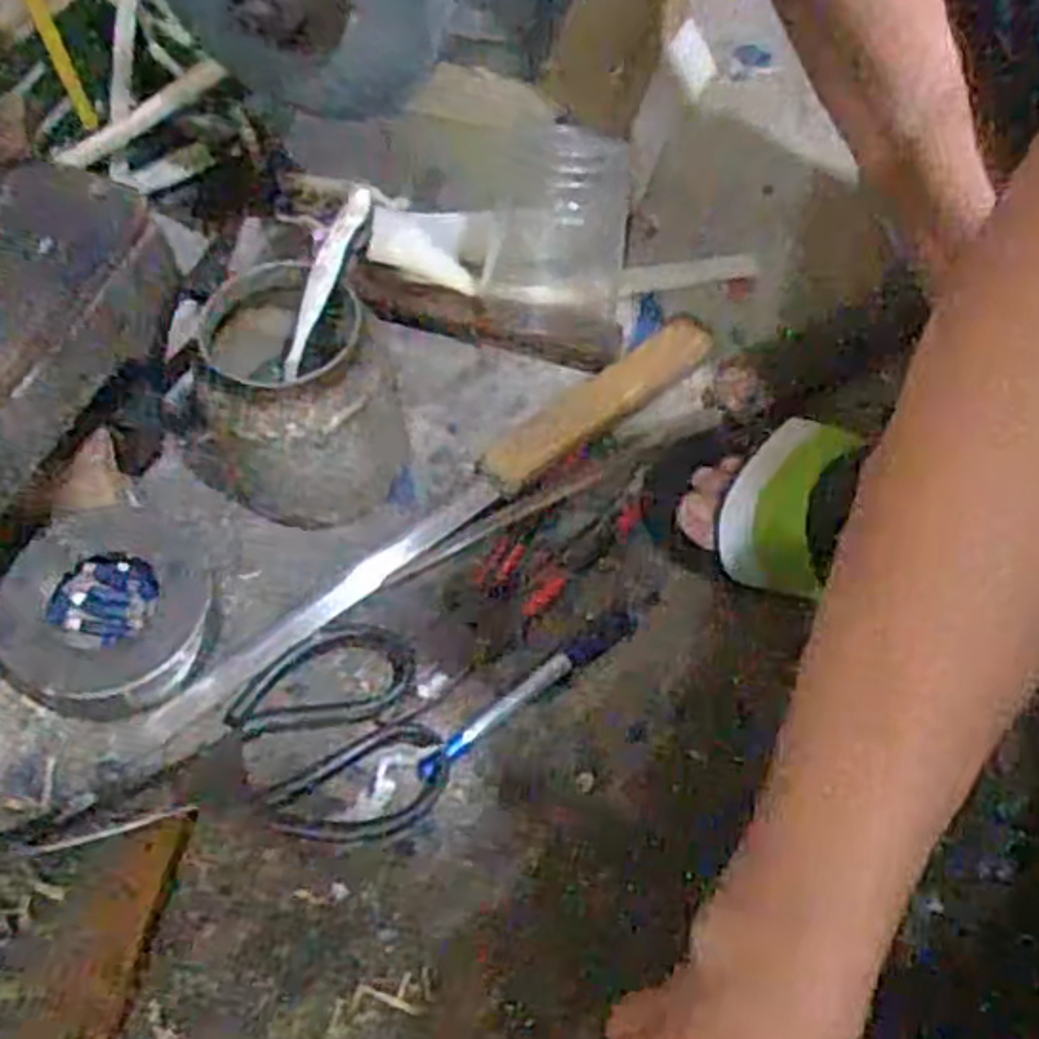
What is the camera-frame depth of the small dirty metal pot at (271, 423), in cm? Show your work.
Edges: (288, 260), (288, 526)
True size across the view ≈ 14.4 cm
Size in the image = 526 - 260 = 266 px
Focal length ≈ 1090 px
Depth = focal length * true size / size in the image = 1090 * 14.4 / 266 = 59.0 cm
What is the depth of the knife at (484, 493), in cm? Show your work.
Edges: (147, 723), (707, 328)
True size across the view ≈ 38.7 cm
Size in the image = sqrt((707 - 147)^2 + (723 - 328)^2) = 685 px
Depth = focal length * true size / size in the image = 1090 * 38.7 / 685 = 61.6 cm
